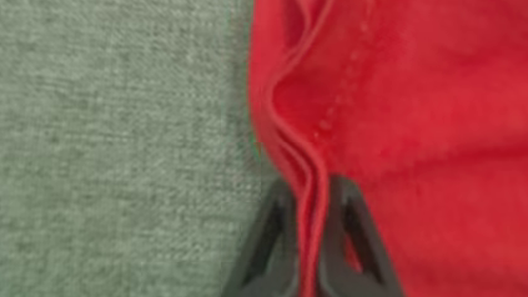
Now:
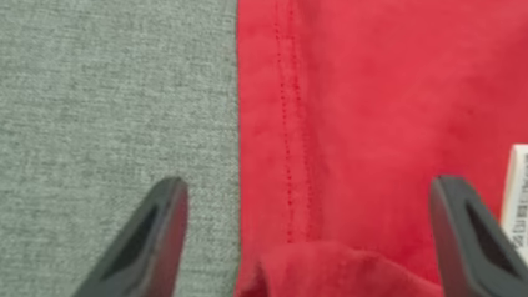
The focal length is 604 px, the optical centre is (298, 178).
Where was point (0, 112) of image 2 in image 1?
out of view
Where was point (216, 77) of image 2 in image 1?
out of view
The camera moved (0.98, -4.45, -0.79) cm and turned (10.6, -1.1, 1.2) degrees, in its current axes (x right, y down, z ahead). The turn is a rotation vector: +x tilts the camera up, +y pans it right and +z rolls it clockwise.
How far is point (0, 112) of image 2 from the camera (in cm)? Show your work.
In image 1: out of view, so can't triangulate
Estimated depth ≈ 14.6 cm
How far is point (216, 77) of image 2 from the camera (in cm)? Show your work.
In image 1: out of view, so can't triangulate
Estimated depth ≈ 16.7 cm
